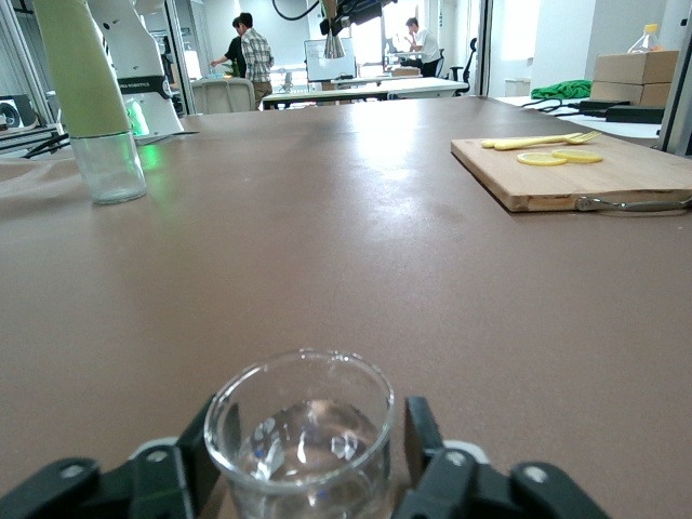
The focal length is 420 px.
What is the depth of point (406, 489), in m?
0.146
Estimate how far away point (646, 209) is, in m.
0.374
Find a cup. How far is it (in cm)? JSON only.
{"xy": [298, 426], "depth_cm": 14.8}
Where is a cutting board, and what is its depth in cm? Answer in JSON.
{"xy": [633, 172], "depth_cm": 44.4}
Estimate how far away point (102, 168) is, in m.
0.514
